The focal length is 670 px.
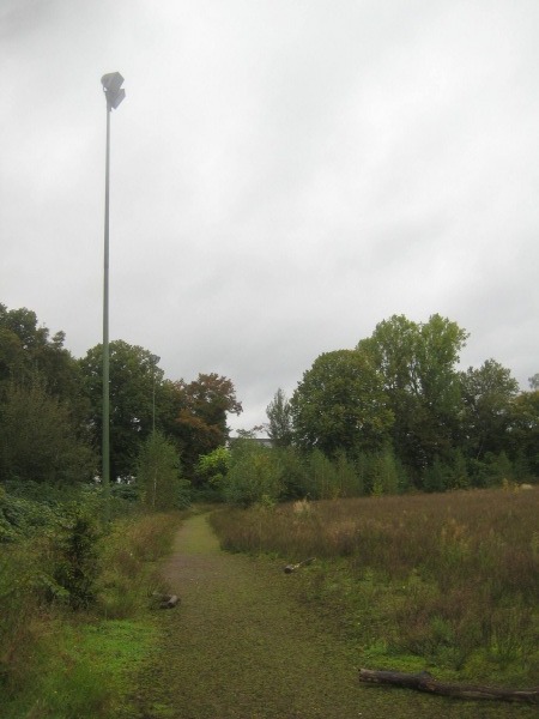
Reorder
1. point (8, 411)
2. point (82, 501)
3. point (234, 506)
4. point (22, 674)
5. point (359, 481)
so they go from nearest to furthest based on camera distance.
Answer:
point (22, 674), point (82, 501), point (8, 411), point (234, 506), point (359, 481)

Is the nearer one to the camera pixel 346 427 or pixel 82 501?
pixel 82 501

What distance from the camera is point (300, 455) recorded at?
53344 millimetres

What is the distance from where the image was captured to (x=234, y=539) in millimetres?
19953

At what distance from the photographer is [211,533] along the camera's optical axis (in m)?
27.8

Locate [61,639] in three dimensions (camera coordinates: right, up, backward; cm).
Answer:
(-230, -309, -746)

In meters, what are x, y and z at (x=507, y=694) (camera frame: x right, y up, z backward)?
(2.14, -3.02, -6.07)

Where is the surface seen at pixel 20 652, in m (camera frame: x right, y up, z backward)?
(-2.19, -2.58, -5.93)

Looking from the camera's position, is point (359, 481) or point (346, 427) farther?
point (346, 427)

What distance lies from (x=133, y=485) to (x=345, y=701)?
128 ft

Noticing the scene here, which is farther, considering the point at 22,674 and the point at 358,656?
the point at 358,656

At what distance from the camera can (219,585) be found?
13.2m

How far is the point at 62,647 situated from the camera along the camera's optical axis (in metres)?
7.15

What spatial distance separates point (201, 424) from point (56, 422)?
131ft

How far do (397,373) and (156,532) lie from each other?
5363cm

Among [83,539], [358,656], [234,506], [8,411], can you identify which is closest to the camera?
[358,656]

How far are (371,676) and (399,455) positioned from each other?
214ft

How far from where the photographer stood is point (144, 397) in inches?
2532

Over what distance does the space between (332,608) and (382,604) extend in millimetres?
909

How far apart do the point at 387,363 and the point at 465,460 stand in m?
13.3

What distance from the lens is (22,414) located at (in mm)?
28078

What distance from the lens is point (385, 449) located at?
54188 mm

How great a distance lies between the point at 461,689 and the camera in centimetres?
629
